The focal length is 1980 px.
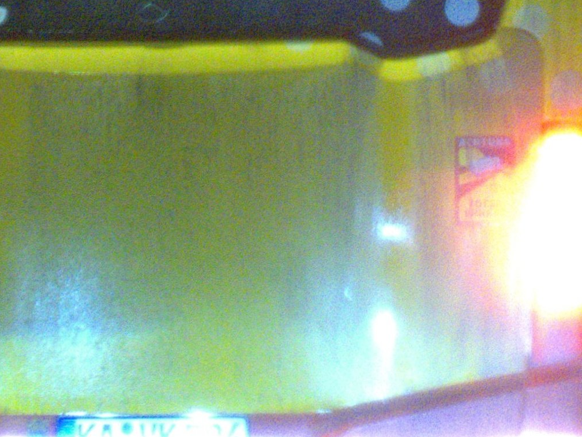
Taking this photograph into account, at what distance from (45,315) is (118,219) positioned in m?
0.33

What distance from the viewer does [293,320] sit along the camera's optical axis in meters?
5.39

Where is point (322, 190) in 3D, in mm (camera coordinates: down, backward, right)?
(-76, -5392, 86)

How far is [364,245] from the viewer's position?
5.37 m

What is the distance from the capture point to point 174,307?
17.6ft

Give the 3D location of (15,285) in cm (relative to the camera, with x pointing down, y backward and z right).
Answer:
(18, -535, -75)

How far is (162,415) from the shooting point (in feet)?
17.8

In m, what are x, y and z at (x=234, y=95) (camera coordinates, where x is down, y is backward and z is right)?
(-0.33, -5.38, -0.15)

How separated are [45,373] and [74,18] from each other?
3.15 feet

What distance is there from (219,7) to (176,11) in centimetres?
12

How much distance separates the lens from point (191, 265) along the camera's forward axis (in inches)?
211

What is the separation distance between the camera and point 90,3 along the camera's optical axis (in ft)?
17.5

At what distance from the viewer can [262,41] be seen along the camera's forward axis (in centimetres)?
535

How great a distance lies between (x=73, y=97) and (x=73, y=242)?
391 mm

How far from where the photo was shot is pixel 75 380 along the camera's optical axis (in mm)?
5372

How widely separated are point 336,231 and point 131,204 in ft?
1.84

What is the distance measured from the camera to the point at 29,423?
17.7 feet

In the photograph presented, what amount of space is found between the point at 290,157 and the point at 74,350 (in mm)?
783
